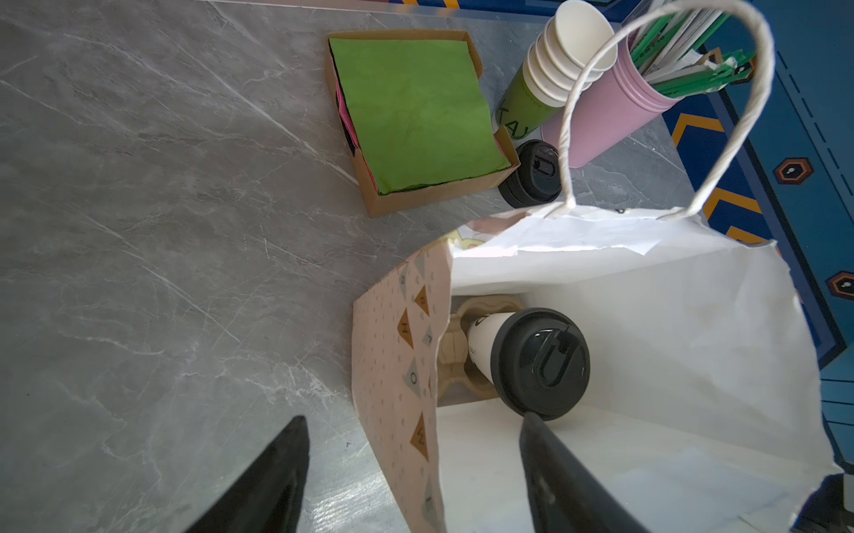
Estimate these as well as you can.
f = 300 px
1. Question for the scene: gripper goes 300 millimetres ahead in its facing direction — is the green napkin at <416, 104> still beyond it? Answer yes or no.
Yes.
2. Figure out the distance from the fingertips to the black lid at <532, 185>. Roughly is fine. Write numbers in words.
Three hundred eighty-eight millimetres.
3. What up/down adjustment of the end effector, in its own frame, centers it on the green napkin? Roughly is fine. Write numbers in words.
Up eighty-four millimetres.
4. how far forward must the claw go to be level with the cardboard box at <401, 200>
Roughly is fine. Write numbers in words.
Two hundred ninety-seven millimetres.
